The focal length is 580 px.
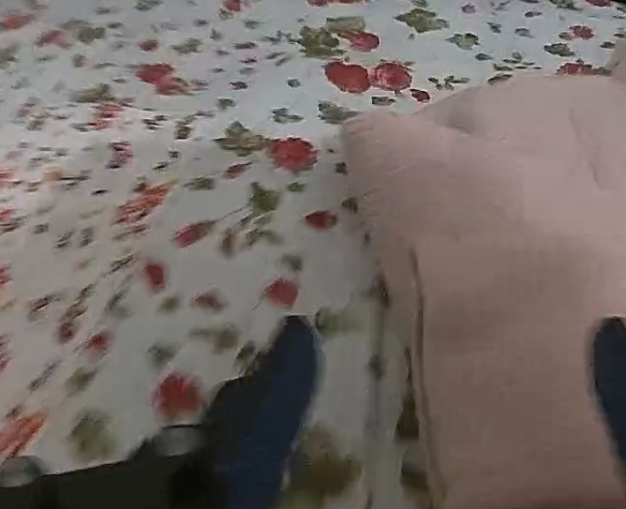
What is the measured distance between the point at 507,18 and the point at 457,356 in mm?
224

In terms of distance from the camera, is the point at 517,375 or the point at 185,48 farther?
the point at 185,48

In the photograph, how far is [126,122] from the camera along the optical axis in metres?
0.226

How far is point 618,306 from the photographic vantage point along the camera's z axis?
0.450 ft

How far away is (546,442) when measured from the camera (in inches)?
4.85

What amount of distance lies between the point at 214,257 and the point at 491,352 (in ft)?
0.300

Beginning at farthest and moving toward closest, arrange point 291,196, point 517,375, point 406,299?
point 291,196 → point 406,299 → point 517,375

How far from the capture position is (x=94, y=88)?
24.3 centimetres

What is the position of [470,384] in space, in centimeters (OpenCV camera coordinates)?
(3.7, 3.3, 13.6)

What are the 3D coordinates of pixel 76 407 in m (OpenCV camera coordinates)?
(-0.069, 0.044, 0.151)

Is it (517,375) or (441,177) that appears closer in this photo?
(517,375)

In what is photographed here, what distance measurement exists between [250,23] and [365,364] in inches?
7.84

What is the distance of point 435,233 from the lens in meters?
0.160

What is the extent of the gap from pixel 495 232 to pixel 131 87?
0.175 metres

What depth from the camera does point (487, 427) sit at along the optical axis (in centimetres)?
12.9

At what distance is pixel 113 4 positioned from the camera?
0.298m

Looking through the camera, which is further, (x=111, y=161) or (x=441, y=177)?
(x=111, y=161)

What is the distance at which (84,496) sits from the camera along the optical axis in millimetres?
76

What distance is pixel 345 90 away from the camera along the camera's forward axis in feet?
0.813

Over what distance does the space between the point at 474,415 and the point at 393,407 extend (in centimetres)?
2.8

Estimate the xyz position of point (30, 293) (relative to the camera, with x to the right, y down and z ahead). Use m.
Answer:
(-0.095, 0.015, 0.175)

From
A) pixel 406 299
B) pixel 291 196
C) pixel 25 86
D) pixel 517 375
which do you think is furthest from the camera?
pixel 25 86

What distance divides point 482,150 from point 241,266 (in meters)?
0.084
